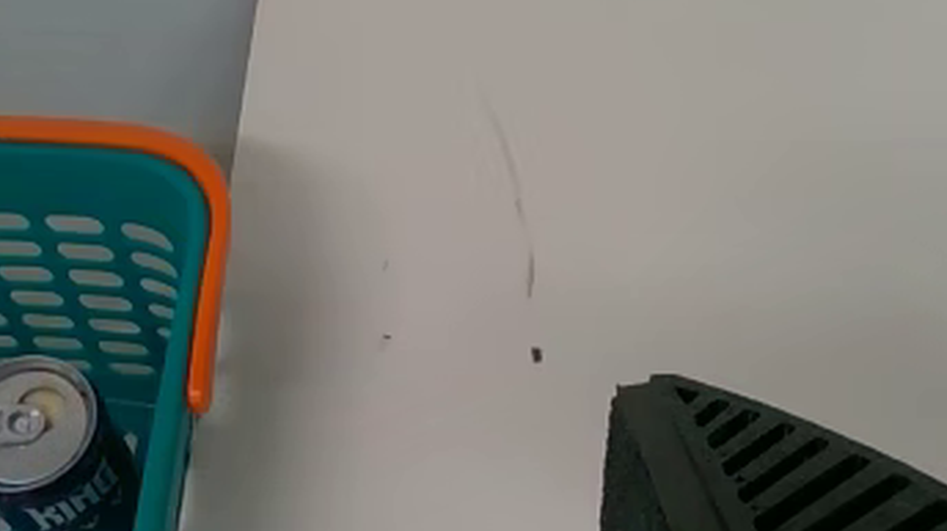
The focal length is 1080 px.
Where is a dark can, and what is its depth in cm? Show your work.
Pixel: (53, 460)
Opposite edges: (2, 513), (124, 444)
Apparent size = √((124 - 2)² + (513 - 444)²) = 140 px
True size ≈ 5.1 cm
Distance from the camera = focal length × true size / apparent size = 1080 × 5.1 / 140 = 39.3 cm
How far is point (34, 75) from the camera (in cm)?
61.1
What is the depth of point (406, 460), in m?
0.392
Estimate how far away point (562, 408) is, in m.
0.399
